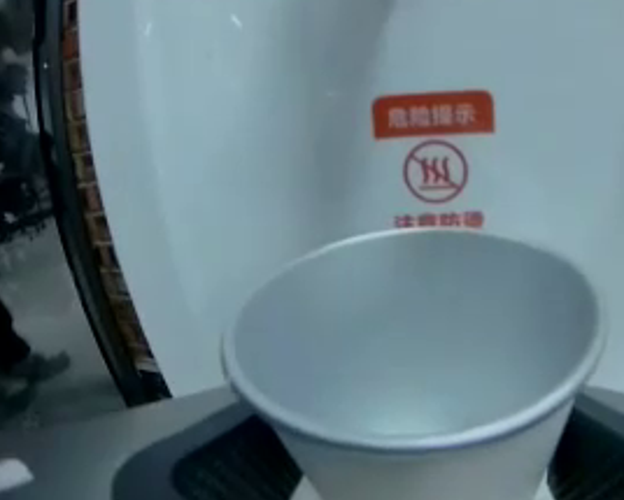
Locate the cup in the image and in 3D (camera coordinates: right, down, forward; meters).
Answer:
(413, 396), at (0.027, 0.043, 0.096)

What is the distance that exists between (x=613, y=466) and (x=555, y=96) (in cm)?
24.0

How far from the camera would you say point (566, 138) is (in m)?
0.198

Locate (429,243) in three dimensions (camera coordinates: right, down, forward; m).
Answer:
(0.030, -0.002, 0.087)

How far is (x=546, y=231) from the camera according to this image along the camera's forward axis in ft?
0.735

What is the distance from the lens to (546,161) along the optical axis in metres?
0.208

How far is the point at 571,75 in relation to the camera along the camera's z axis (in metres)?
0.182

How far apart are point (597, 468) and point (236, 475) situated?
7.3 centimetres

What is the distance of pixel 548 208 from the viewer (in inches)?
8.59

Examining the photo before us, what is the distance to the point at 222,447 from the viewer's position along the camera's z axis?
0.211 feet

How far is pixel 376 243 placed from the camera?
9.0cm

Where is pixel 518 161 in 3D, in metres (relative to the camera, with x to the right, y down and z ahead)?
(0.145, -0.063, 0.216)

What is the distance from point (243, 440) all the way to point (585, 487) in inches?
2.87

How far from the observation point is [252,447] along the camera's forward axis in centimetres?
7.2

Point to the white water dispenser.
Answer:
[261, 98]
